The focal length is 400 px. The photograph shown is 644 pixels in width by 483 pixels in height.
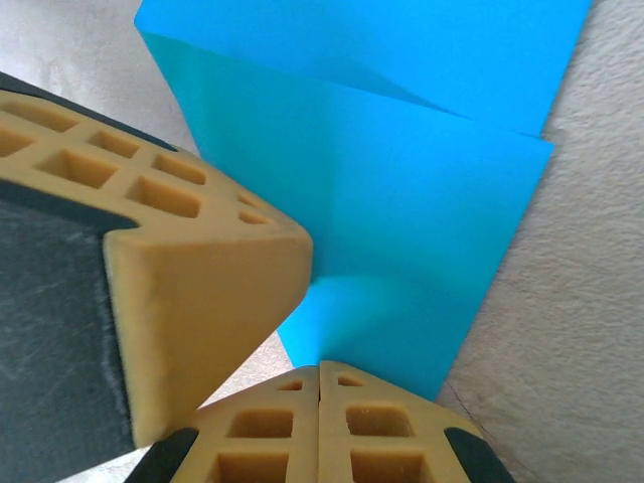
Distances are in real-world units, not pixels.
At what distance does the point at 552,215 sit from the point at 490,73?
2.4cm

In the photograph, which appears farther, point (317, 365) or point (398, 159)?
point (317, 365)

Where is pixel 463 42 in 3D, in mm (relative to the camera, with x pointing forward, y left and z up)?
(61, -22, 31)

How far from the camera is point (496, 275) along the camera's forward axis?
0.220 feet

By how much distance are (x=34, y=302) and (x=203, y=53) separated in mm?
66

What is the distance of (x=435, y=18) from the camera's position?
0.06 meters

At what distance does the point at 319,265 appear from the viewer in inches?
3.32

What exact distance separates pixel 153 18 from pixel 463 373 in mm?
108

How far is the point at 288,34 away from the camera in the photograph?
0.259 ft

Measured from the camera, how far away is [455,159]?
65 millimetres

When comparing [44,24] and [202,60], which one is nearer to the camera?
[202,60]

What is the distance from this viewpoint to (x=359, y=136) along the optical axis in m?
0.07

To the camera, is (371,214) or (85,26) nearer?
(371,214)

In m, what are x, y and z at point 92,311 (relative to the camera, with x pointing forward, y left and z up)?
(0.046, 0.027, -0.008)

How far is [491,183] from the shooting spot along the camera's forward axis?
63 millimetres

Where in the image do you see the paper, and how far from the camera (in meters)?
(403,201), 0.071 meters

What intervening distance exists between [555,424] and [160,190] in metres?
0.08

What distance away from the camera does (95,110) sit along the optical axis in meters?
0.14
